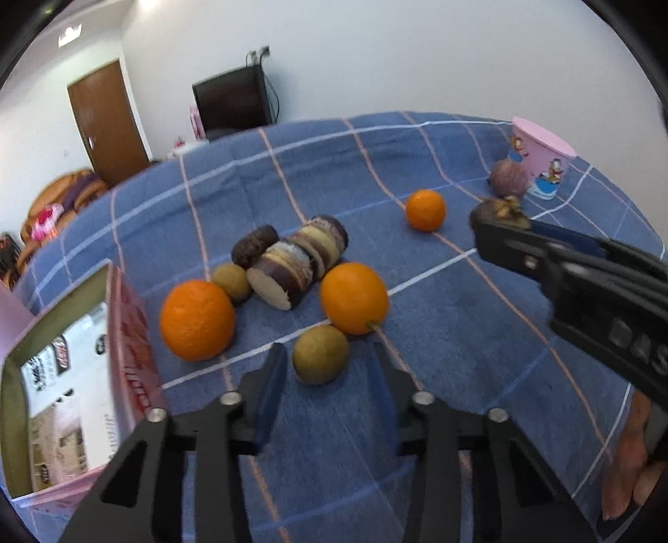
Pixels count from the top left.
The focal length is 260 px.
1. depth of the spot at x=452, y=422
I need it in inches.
approximately 2.4 in
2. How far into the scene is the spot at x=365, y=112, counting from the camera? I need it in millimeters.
approximately 998 mm
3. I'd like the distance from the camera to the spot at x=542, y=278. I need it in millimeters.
approximately 73 mm
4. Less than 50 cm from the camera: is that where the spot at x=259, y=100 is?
no
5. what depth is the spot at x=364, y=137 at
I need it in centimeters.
approximately 23.7 cm
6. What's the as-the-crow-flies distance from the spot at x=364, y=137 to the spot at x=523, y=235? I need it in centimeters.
approximately 21.2 cm
